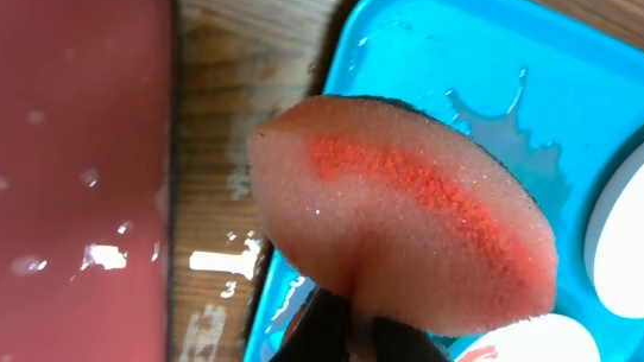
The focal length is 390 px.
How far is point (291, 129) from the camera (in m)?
0.080
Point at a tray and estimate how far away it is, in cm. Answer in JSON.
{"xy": [554, 94], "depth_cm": 24.8}
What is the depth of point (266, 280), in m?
0.226
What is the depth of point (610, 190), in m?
0.284
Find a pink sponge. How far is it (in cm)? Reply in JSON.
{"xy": [403, 220], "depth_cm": 7.3}
